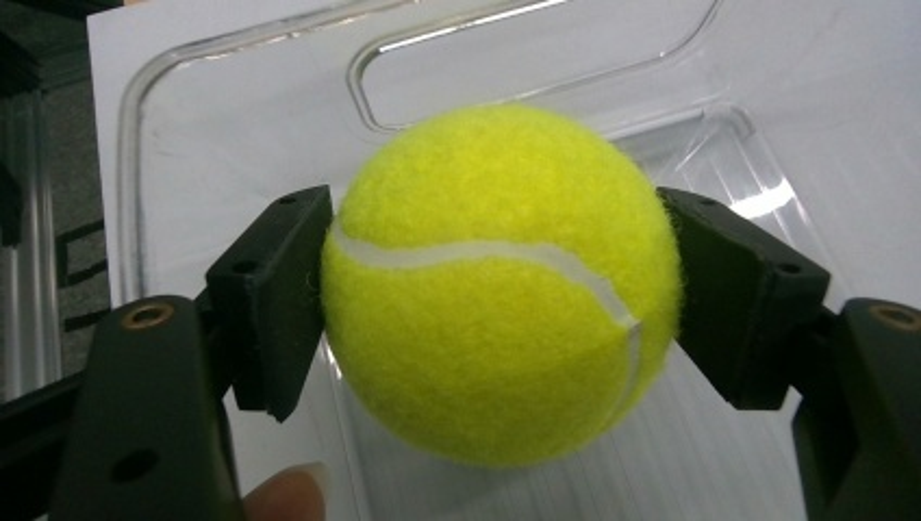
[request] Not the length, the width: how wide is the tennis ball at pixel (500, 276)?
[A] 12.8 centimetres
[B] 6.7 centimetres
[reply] B
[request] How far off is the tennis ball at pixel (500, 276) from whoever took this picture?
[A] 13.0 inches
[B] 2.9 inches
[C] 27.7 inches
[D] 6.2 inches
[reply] B
